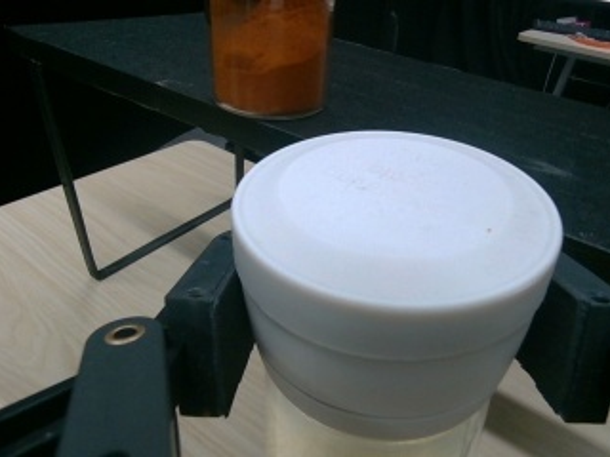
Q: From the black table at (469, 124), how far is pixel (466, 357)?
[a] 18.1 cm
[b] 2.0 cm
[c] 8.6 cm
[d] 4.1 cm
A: a
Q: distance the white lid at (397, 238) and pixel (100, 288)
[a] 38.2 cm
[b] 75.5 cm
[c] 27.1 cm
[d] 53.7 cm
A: a
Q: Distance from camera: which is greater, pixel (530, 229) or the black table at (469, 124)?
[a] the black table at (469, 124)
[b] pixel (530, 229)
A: a
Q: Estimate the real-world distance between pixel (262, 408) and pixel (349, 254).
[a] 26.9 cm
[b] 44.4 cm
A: a
